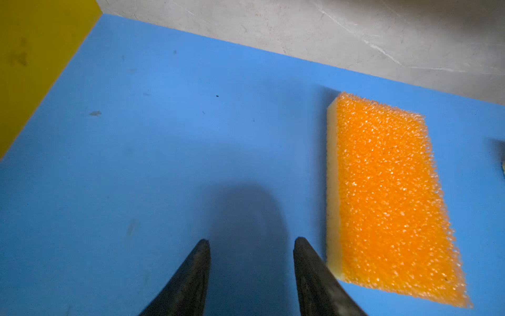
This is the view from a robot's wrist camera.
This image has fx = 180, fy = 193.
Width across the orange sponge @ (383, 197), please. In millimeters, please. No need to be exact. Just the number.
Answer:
77
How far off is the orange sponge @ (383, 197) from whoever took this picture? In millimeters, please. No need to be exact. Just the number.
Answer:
107
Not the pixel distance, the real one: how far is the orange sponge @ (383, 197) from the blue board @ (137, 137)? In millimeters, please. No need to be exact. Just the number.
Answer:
158
